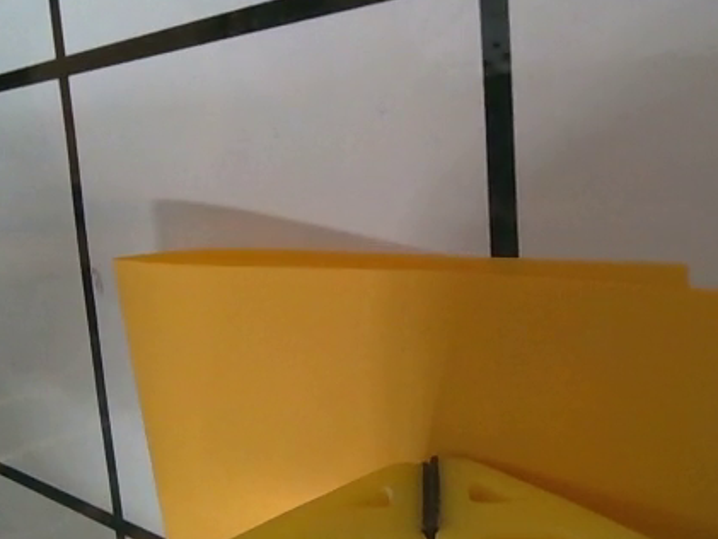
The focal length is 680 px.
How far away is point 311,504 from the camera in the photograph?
0.259 ft

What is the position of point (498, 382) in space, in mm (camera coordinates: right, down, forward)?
(18, 14, 85)

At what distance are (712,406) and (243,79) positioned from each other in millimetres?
81

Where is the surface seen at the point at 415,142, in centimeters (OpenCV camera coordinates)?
(0.8, -1.7, 8.9)

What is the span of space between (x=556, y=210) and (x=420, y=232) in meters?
0.020

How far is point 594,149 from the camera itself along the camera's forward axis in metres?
0.073

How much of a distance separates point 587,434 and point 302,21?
6.9cm

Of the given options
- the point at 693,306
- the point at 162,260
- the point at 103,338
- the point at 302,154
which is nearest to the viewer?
the point at 693,306

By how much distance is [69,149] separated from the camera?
14.4 cm

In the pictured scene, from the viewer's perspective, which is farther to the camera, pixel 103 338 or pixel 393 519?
pixel 103 338

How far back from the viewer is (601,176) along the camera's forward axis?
74 millimetres

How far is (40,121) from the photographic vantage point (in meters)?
0.151

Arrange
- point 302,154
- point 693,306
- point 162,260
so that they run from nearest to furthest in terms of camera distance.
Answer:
point 693,306
point 302,154
point 162,260

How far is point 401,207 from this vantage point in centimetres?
9.2

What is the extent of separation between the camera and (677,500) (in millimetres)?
74

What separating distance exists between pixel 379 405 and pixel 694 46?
0.201 ft

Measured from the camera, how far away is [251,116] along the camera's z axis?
10.8 centimetres

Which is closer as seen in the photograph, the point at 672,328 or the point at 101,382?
the point at 672,328

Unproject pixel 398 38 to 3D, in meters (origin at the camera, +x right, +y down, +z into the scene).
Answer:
(0.005, -0.030, 0.088)

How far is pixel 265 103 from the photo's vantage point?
10.6 cm

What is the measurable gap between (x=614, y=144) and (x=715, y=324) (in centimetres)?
2.2

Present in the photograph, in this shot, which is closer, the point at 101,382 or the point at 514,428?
the point at 514,428

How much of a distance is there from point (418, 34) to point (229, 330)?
0.187 ft
